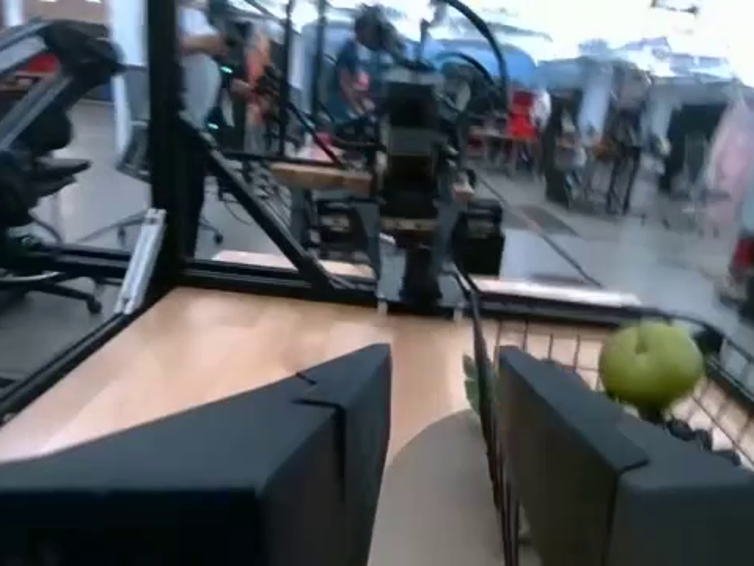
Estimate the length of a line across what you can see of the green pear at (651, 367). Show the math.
Actual span ≈ 6.8 cm
Opposite edges: (623, 328), (675, 399)
Span in pixels = √((675 - 623)² + (399 - 328)²) = 88 px
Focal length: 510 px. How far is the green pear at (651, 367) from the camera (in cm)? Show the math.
Distance from the camera = focal length × actual span / span in pixels = 510 × 6.8 / 88 = 39.4 cm
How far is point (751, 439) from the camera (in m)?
0.494
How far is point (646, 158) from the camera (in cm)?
395.4
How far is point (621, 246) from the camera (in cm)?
373.9
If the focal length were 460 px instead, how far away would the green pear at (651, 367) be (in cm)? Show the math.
Distance from the camera = focal length × actual span / span in pixels = 460 × 6.8 / 88 = 35.5 cm
